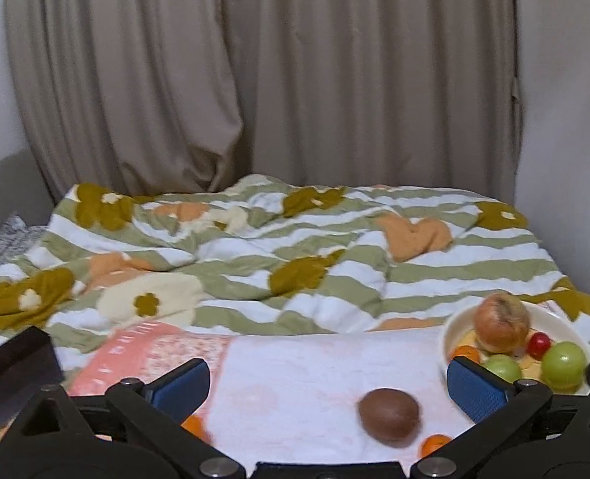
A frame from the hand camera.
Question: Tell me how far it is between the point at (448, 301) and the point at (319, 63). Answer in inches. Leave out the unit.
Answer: 40.1

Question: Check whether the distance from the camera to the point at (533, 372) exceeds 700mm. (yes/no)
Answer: No

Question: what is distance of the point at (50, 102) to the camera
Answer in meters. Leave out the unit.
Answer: 1.328

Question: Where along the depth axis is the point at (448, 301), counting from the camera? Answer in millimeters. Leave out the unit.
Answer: 741

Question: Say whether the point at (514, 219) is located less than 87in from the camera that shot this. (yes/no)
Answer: Yes

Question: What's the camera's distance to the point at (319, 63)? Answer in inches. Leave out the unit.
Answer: 51.5

